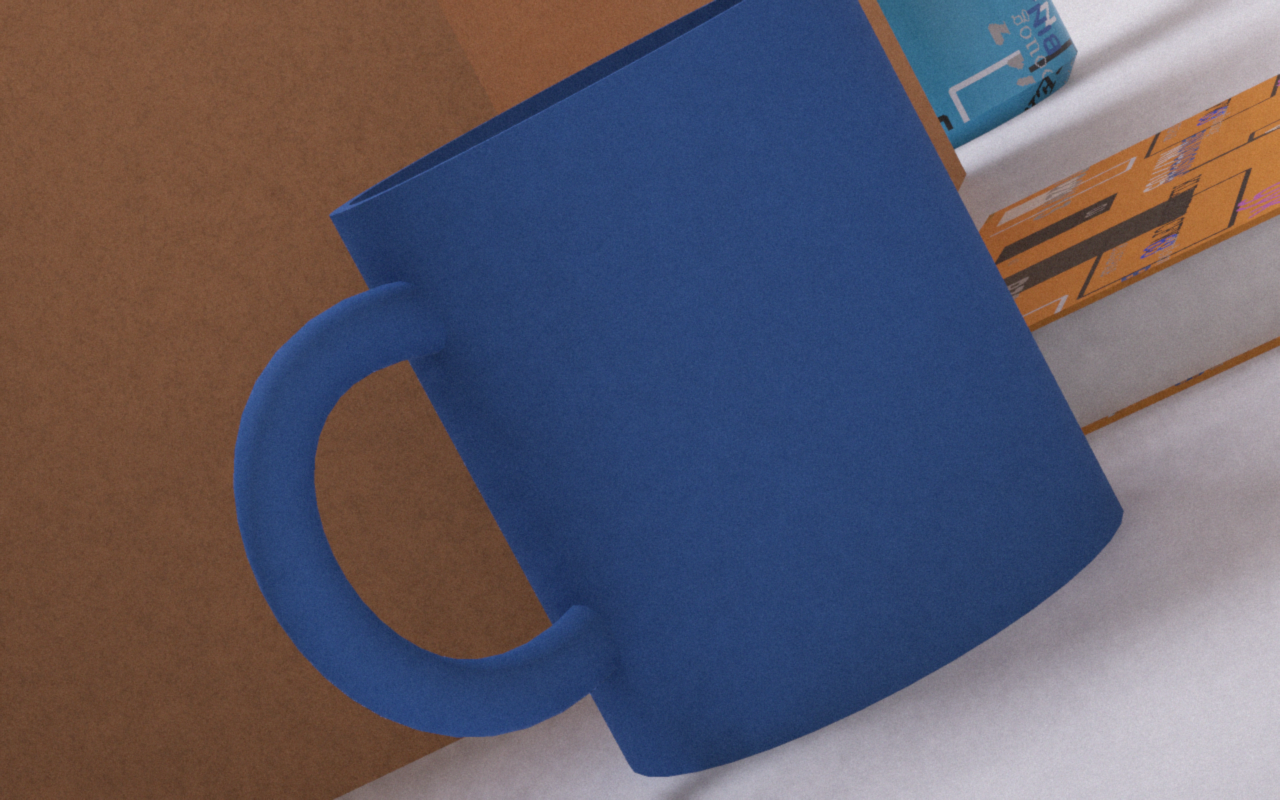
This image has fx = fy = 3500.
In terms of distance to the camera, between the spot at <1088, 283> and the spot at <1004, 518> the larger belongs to the spot at <1088, 283>.
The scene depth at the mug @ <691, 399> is 431 millimetres.
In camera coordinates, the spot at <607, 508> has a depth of 439 millimetres.
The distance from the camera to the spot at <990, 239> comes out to 632 millimetres.
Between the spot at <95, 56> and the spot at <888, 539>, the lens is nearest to the spot at <888, 539>.
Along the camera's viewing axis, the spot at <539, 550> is 452 millimetres out.
